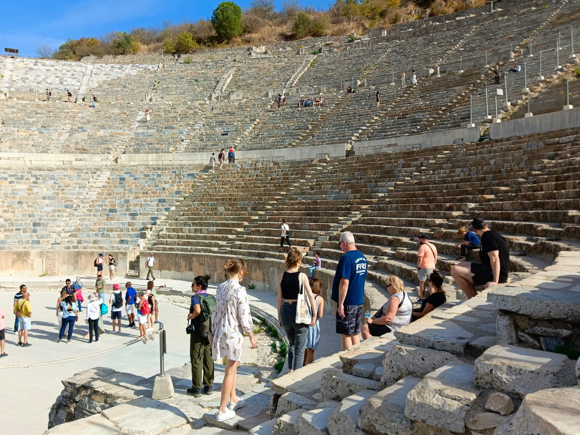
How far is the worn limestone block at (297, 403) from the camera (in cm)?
428.1
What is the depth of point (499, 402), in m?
2.82
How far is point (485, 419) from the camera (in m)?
2.83
